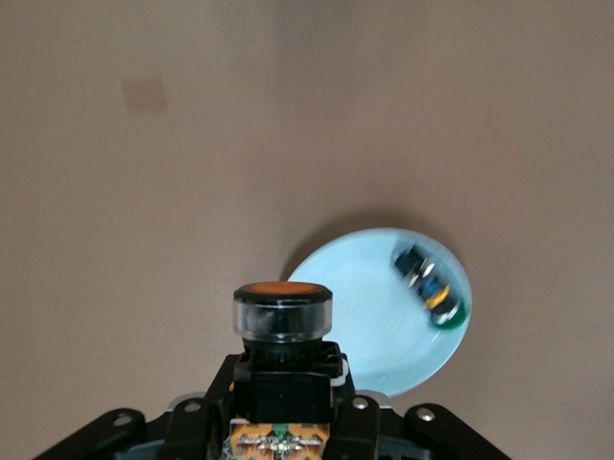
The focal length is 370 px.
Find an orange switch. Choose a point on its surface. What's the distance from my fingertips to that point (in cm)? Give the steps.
Where the fingertips would meet: at (286, 374), depth ≈ 16.4 cm
Orange switch: at (283, 320), depth ≈ 12.3 cm
Forward = object depth - fingertip depth = 12.3 - 16.4 = -4.1 cm
Right of the fingertips ≈ 0.2 cm
Down from the fingertips ≈ -3.4 cm
Total distance = √(forward² + right² + down²) = √((-4.1)² + 0.2² + (-3.4)²) = 5.3 cm
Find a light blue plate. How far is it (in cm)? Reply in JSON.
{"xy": [369, 320], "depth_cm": 36.1}
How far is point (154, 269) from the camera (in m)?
0.326
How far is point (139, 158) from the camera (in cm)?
29.0
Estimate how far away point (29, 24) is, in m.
0.252
